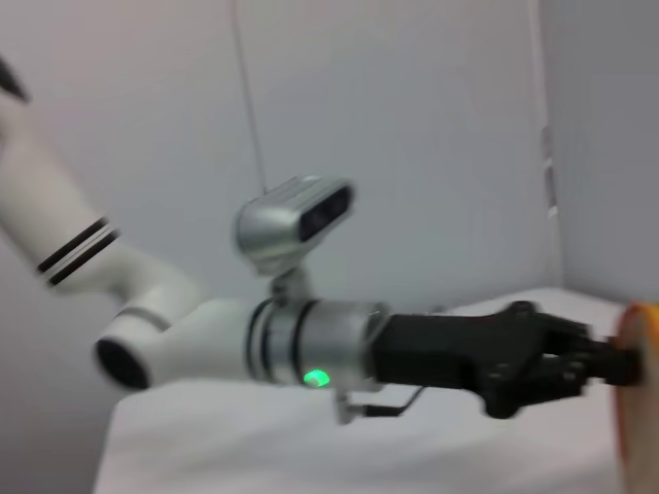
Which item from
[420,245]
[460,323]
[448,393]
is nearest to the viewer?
[460,323]

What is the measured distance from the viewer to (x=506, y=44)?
88.2cm

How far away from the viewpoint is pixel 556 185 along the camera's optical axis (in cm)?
93.4

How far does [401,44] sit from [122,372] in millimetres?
572

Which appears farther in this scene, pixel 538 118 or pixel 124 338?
pixel 538 118

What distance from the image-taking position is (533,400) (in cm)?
38.7

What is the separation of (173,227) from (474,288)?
0.450m

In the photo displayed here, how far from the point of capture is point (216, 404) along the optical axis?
71.5cm

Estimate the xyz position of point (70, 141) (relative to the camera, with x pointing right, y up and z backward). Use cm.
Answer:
(-32.6, 13.1, -77.0)

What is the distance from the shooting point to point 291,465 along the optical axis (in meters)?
0.556

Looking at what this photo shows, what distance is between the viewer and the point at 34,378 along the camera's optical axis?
0.796 meters

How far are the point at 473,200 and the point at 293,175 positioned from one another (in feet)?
0.889

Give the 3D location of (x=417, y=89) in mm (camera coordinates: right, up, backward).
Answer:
(112, 221, -866)

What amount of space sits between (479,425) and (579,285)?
1.468ft

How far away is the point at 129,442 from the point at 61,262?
256 mm

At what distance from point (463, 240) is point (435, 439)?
1.390ft

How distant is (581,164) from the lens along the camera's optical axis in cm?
87.2

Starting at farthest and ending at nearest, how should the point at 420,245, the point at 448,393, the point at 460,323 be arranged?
the point at 420,245
the point at 448,393
the point at 460,323

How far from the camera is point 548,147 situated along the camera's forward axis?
3.046 feet

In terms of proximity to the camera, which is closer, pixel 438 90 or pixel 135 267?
pixel 135 267

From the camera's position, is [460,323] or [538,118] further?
[538,118]

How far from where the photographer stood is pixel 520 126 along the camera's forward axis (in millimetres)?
914

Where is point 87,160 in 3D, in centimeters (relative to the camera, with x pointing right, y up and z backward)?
(-30.9, 11.0, -77.8)
